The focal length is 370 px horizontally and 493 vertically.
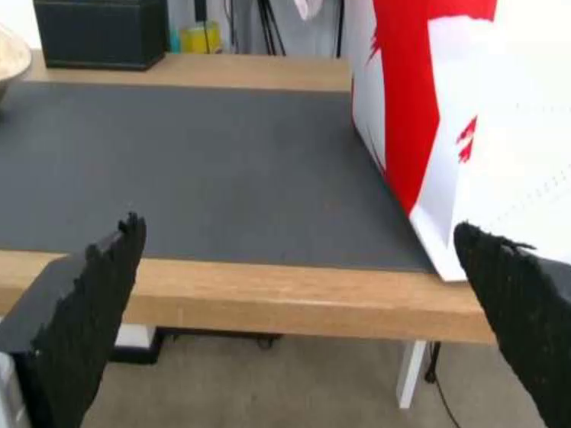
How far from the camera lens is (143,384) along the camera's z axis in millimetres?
1228

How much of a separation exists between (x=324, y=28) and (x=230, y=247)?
2957 mm

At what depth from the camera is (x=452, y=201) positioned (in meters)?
0.24

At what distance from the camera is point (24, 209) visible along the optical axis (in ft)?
1.08

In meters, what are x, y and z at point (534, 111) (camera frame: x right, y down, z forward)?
(0.143, -0.044, 0.220)

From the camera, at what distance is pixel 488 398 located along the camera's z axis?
1256 mm

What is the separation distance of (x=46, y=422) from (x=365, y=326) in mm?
206

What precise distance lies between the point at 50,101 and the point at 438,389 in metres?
1.31

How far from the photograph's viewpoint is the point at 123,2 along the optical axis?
669 mm

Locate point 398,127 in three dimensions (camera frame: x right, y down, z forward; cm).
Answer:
(8.2, -4.7, 27.7)

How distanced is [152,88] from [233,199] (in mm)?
346

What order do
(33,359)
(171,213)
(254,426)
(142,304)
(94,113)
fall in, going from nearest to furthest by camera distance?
1. (33,359)
2. (142,304)
3. (171,213)
4. (94,113)
5. (254,426)

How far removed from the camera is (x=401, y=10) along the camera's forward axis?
0.830 ft

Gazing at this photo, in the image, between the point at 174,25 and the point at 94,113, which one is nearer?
the point at 94,113

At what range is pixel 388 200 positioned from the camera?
0.35 meters

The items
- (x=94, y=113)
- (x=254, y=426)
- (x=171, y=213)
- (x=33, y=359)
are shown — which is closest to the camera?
(x=33, y=359)

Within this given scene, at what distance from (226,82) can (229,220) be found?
40.3 cm

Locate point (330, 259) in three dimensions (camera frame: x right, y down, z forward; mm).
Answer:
(33, 26, 281)

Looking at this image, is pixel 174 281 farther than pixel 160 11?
No

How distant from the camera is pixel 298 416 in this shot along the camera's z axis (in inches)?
46.61

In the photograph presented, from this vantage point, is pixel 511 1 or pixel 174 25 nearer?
pixel 511 1

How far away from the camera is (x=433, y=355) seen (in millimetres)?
1310

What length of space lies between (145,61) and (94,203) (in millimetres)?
430
